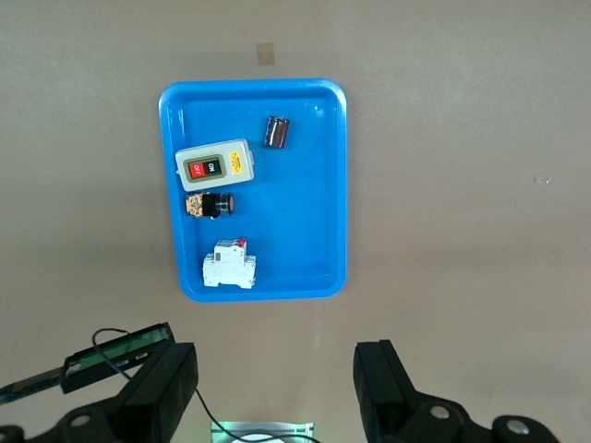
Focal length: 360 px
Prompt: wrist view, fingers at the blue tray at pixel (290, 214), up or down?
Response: up

